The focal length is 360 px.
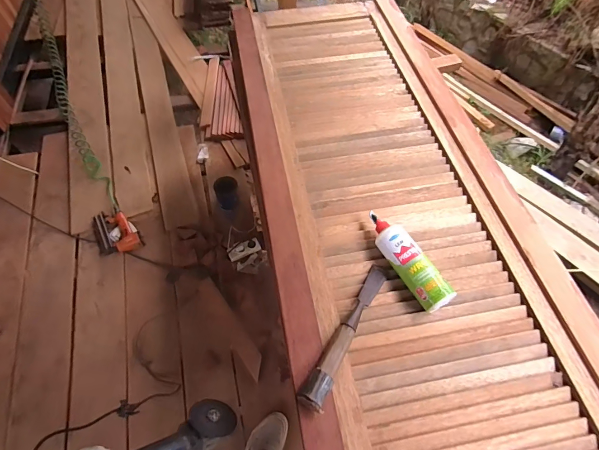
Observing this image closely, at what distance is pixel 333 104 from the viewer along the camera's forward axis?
3.429 ft

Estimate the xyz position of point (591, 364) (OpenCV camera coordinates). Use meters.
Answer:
(0.526, 0.251, 0.652)

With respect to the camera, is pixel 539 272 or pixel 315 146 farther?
pixel 315 146

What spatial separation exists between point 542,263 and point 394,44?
82.1cm

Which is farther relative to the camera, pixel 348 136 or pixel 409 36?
pixel 409 36

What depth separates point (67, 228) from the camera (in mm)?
1598

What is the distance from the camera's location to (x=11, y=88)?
6.642 feet

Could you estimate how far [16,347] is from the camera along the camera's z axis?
1.343m

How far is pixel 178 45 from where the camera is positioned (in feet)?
7.415

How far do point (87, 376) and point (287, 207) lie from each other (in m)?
1.065

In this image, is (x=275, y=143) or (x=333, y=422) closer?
(x=333, y=422)

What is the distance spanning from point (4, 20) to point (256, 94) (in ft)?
6.677

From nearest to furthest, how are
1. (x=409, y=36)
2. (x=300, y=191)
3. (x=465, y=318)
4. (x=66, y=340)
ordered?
(x=465, y=318), (x=300, y=191), (x=409, y=36), (x=66, y=340)

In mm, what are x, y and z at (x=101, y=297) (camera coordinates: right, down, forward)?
(-815, 296, 1441)

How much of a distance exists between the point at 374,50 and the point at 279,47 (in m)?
0.311

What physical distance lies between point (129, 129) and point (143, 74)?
16.04 inches

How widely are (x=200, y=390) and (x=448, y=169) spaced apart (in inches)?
43.18

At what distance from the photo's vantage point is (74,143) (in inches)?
70.26

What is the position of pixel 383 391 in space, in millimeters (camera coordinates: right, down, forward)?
(149, 298, 639)

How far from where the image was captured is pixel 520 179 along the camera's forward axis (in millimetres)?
2434

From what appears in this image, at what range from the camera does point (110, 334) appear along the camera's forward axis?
4.489 feet

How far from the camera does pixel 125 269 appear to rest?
1492 millimetres

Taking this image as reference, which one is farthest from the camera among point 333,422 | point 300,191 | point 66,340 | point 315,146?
point 66,340
